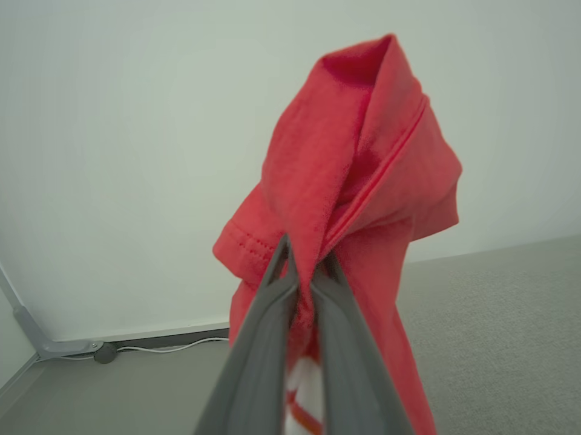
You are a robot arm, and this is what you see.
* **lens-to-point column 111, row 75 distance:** 24.8 in
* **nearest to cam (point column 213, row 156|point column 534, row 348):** point column 534, row 348
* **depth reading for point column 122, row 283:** 32.9 in
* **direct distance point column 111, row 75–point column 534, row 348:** 33.2 in
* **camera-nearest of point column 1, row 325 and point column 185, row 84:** point column 185, row 84
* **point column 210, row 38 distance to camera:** 23.5 in
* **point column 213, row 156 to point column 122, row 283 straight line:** 18.0 in
